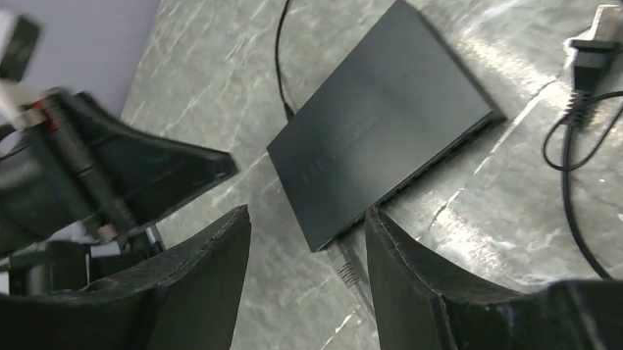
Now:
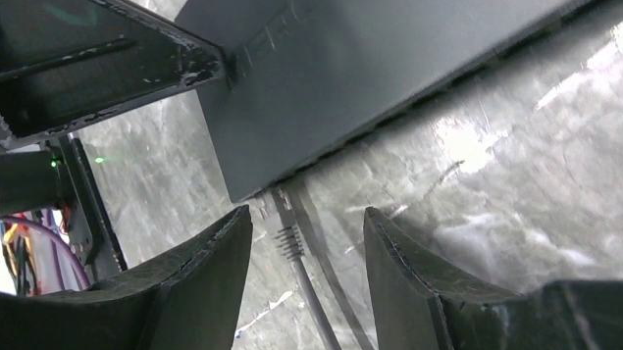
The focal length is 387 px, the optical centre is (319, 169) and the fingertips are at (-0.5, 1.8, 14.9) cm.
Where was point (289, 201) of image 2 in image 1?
[346, 249]
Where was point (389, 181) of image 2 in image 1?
[407, 225]
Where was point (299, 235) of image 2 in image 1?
[355, 270]
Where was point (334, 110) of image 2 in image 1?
[372, 186]
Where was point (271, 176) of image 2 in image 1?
[336, 230]
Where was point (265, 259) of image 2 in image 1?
[330, 296]
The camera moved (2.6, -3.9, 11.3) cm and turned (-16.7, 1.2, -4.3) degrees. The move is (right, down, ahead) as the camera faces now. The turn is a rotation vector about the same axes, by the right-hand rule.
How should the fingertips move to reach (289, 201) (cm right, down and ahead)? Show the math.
Match in image 1: (346, 249)
Lens distortion: small
Without the rotation = (346, 249) rotated by (16.7, -1.2, 4.3) degrees = (336, 137)
Disparity in y = 137 - 201 = -64 px
Pixels from centre = 137 - 169 = -32 px
Depth = (focal length · move down - pixels from centre · move ahead) / disparity = (387 · (-3.9) - (-32) · 11.3) / (-64) = (-1509.3 - (-361.6)) / (-64) = -1147.7 / (-64) = 17.9 cm
Right of the camera = (x - centre x) · depth / focal length = (289 - 319) · 17.9 / 387 = -1.4 cm
Down from the camera = (y - centre y) · depth / focal length = (201 - 169) · 17.9 / 387 = 1.5 cm
Offset = (right, down, depth) - fingertips = (-1.4, 1.5, 17.9) - (-0.5, 1.8, 14.9) = (-0.9, -0.3, 3.0) cm
Between the fingers? no
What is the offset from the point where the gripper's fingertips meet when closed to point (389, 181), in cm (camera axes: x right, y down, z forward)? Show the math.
Match in image 1: (407, 225)
Lens distortion: small
Without the rotation = (407, 225) rotated by (16.7, -1.2, 4.3) degrees = (398, 118)
Disparity in y = 118 - 181 = -63 px
Pixels from centre = 118 - 169 = -51 px
Depth = (focal length · move down - pixels from centre · move ahead) / disparity = (387 · (-3.9) - (-51) · 11.3) / (-63) = (-1509.3 - (-576.3)) / (-63) = -933 / (-63) = 14.8 cm
Right of the camera = (x - centre x) · depth / focal length = (389 - 319) · 14.8 / 387 = 2.7 cm
Down from the camera = (y - centre y) · depth / focal length = (181 - 169) · 14.8 / 387 = 0.5 cm
Offset = (right, down, depth) - fingertips = (2.7, 0.5, 14.8) - (-0.5, 1.8, 14.9) = (3.2, -1.3, -0.1) cm
Between the fingers? maybe
